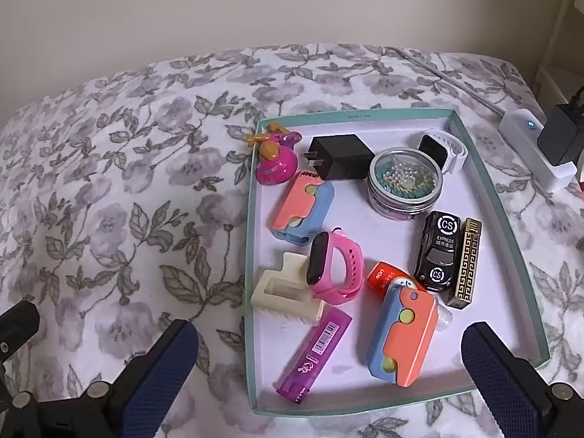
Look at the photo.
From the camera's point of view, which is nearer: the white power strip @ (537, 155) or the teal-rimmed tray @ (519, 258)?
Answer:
the teal-rimmed tray
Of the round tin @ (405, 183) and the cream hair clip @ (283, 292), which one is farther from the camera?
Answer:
the round tin
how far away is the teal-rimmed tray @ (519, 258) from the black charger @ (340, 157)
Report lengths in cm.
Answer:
approximately 18.3 centimeters
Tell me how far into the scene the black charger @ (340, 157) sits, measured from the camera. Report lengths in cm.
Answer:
approximately 27.9 centimeters
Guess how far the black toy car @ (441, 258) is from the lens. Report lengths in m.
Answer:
approximately 0.247 meters
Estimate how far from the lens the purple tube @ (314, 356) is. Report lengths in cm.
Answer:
approximately 22.3 centimeters
